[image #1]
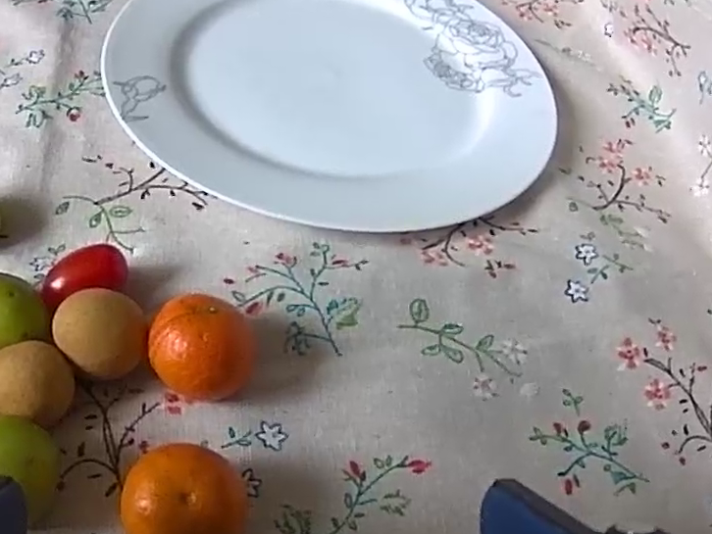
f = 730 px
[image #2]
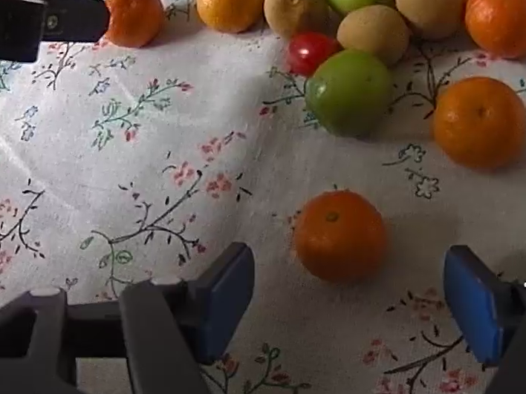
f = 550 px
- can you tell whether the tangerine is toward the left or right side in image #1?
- Left.
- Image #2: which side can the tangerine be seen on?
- Right.
